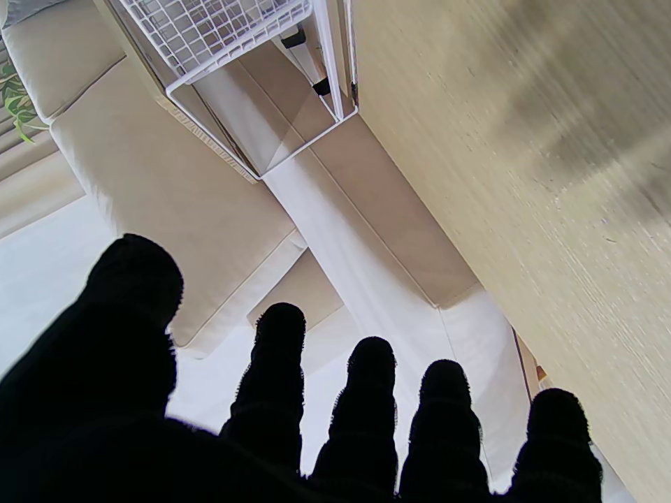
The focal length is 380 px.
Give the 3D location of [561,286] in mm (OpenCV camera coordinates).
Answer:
(145, 23, 253)

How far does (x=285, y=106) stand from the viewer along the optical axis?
0.516 meters

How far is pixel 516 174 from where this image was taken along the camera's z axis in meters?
0.226

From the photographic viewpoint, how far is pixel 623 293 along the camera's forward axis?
8.00 inches

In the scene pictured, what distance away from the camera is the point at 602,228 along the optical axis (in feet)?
0.621

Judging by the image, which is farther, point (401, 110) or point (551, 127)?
point (401, 110)

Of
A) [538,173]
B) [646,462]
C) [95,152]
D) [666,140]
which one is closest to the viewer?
[666,140]

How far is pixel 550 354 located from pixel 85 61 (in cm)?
70.0

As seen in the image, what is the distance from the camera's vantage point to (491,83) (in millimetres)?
200

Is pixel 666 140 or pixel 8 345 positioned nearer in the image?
pixel 666 140

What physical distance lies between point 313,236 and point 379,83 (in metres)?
0.242

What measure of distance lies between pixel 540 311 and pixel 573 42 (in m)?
0.210

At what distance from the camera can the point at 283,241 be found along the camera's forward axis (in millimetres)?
539

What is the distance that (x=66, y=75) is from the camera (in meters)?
0.538

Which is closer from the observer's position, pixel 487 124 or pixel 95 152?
pixel 487 124

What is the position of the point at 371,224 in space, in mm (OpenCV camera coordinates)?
(48, -36, 520)

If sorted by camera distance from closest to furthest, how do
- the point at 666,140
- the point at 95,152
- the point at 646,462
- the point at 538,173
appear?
the point at 666,140 → the point at 538,173 → the point at 646,462 → the point at 95,152

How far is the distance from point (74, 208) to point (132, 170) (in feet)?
0.403

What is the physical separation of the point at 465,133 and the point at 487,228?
8.3 centimetres

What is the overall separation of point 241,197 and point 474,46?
405 mm

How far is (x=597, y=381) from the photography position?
0.284 metres

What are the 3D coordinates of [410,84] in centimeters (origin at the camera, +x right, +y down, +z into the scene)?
(5.3, -11.8, 27.4)

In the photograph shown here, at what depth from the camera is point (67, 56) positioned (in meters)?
0.545
